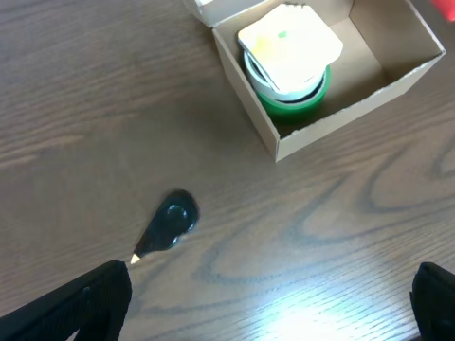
Which lateral direction should the end effector move to line up with the box @ 393,48? right
Is it at most 60 cm in a straight line from the gripper's fingertips to the tape roll @ 261,85? Return a boolean. true
